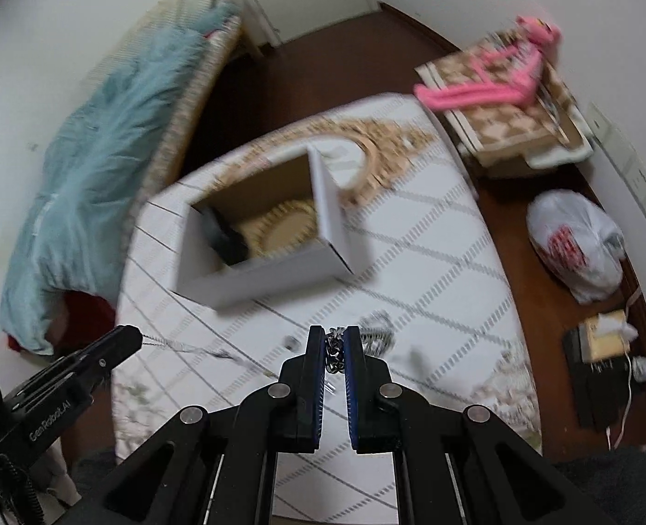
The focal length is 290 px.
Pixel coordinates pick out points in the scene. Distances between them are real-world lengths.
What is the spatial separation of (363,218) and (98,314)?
0.665 metres

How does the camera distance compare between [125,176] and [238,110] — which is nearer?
[125,176]

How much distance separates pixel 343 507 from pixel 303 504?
4.0cm

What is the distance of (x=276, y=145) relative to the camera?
419mm

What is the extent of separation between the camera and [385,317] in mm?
252

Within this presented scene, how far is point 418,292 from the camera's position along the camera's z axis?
0.821 ft

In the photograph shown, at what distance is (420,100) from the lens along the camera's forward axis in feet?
2.098

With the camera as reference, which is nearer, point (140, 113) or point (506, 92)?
point (506, 92)

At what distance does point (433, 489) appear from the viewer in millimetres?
42

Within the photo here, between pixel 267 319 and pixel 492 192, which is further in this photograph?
pixel 492 192

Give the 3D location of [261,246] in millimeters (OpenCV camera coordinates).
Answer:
(-74, -18, 337)

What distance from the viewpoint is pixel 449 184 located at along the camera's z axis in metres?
0.280

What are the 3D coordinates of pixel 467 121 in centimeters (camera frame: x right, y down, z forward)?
(36.2, -35.7, 59.1)

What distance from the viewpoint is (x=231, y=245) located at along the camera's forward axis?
0.319 m

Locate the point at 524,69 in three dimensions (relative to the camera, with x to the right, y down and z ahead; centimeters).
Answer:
(46.5, -45.3, 42.6)

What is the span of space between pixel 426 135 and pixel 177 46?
1.327 meters

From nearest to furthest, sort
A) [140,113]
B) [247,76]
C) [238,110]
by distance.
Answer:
1. [140,113]
2. [238,110]
3. [247,76]

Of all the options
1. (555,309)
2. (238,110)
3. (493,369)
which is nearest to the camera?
(493,369)

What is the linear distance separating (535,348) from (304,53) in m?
2.028

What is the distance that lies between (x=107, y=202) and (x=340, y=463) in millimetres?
616

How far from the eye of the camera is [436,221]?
271 millimetres

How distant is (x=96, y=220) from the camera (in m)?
0.430

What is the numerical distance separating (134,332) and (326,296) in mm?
181
